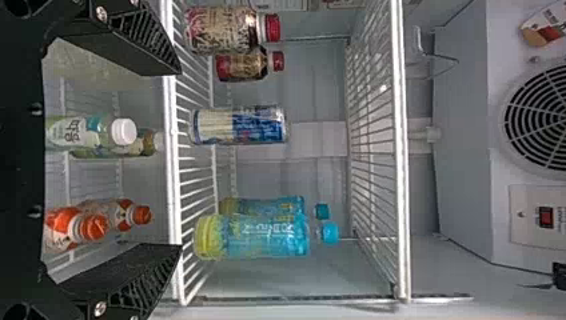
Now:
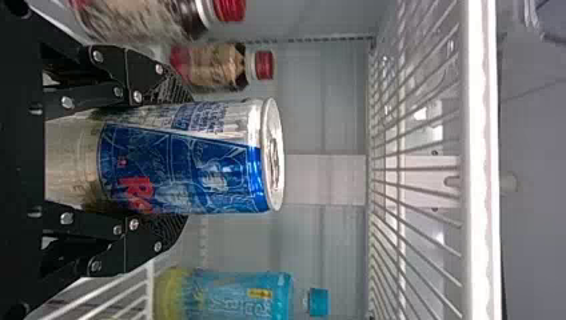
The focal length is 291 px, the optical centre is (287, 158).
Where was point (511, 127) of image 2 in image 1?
[440, 97]
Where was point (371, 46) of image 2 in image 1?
[347, 43]
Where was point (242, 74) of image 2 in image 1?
[264, 67]
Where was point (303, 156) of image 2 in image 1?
[303, 124]
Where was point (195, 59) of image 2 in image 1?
[233, 58]
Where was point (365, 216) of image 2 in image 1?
[347, 164]
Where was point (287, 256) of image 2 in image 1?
hidden
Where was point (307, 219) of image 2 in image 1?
[306, 169]
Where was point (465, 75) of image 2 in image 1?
[392, 72]
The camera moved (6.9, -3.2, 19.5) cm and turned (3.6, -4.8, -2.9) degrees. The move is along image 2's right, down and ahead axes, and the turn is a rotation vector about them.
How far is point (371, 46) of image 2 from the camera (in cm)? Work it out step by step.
Match in image 1: (347, 43)
Lens distortion: small
Corrected for the turn = (347, 43) rotated by (-3.6, 4.8, 2.9) degrees = (377, 65)
Disparity in y = 65 - 46 = 19 px
Pixels from centre = 65 - 158 = -93 px
Depth = (focal length × move down - pixels from centre × move ahead) / disparity = (291 × (-3.2) - (-93) × 19.5) / 19 = (-931.2 - (-1813.5)) / 19 = 882.3 / 19 = 46.4 cm
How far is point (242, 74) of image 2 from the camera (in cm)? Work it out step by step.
Match in image 1: (264, 67)
Lens distortion: small
Corrected for the turn = (264, 67) rotated by (-3.6, 4.8, 2.9) degrees = (293, 86)
Disparity in x = 293 - 242 = 51 px
Pixels from centre = 293 - 287 = 6 px
Depth = (focal length × move right - pixels from centre × move ahead) / disparity = (291 × 6.9 - 6 × 19.5) / 51 = (2007.9 - 117) / 51 = 1890.9 / 51 = 37.1 cm
